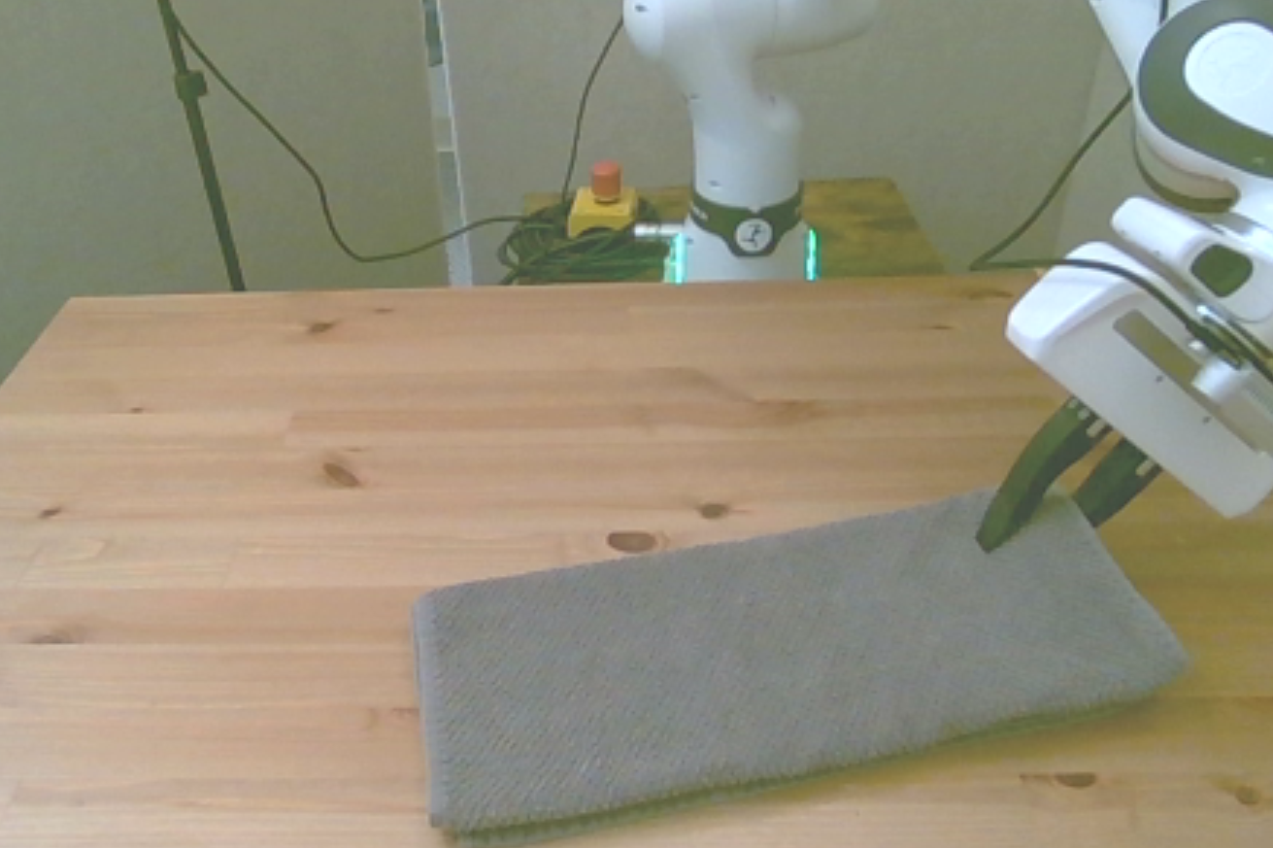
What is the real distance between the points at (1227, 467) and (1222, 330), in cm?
9.2
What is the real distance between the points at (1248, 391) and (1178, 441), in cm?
4.5
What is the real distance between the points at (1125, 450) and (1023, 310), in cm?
11.6
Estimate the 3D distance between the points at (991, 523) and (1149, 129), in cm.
23.5
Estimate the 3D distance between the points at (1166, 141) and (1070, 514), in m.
0.215
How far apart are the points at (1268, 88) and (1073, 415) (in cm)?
19.1
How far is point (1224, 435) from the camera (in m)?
0.630
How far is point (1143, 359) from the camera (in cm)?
60.2
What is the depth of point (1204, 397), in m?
0.617
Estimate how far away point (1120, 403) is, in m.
0.611
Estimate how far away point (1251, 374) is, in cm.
59.9
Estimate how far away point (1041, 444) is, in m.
0.641
